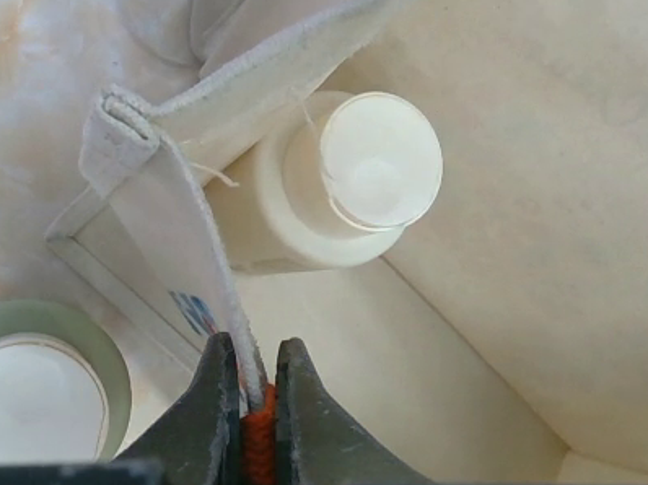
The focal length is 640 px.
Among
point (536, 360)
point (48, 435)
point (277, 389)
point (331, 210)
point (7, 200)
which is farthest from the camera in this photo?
point (536, 360)

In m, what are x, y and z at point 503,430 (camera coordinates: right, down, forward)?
(0.113, 0.120, 0.411)

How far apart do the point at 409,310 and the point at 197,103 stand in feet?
1.002

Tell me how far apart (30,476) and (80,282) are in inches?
12.12

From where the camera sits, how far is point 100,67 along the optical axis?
0.334 m

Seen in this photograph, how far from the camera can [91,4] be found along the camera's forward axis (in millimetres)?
335

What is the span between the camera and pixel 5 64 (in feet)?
1.033

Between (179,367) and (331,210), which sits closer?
(331,210)

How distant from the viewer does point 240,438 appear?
0.091 metres

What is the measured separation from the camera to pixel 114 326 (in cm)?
32.5

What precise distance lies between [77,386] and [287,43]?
0.388ft

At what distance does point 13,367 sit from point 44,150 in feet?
0.595

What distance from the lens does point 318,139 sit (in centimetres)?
21.0

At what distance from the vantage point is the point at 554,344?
1.157ft

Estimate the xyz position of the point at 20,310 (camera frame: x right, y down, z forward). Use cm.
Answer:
(-10.0, 2.2, 19.9)

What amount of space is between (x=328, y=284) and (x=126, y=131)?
28.4 centimetres

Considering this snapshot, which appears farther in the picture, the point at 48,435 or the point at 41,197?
the point at 41,197

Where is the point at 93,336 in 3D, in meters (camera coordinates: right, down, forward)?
(-0.076, 0.031, 0.202)

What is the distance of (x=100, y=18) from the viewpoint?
33.6cm

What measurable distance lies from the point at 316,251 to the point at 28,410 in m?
0.112

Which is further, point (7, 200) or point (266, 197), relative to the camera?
point (7, 200)

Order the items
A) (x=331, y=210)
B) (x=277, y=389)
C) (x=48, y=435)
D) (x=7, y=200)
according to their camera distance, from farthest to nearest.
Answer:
(x=7, y=200), (x=331, y=210), (x=48, y=435), (x=277, y=389)

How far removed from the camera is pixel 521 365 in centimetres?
38.9
